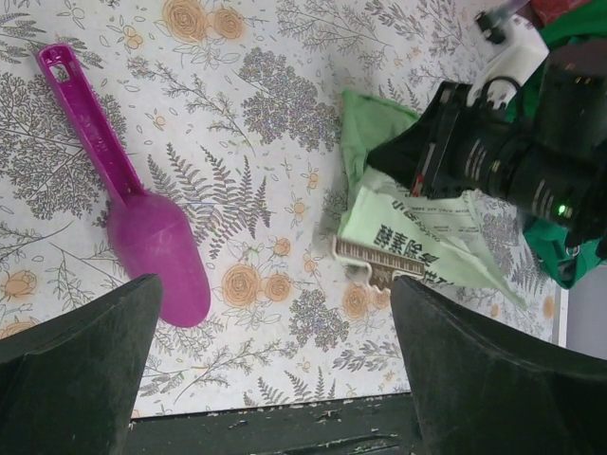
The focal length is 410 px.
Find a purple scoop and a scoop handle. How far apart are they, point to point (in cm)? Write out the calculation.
Purple scoop: at (151, 236), depth ~ 29.0 cm
Scoop handle: at (72, 90), depth ~ 28.1 cm
Offset in the image plane ~ 11.4 cm
Depth offset = 29.0 - 28.1 = 0.9 cm
Distance = sqrt(offset in the image plane**2 + depth offset**2) = sqrt(11.4**2 + 0.9**2) = 11.4 cm
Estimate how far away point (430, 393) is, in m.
0.113
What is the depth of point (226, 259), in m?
0.368
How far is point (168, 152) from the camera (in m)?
0.338
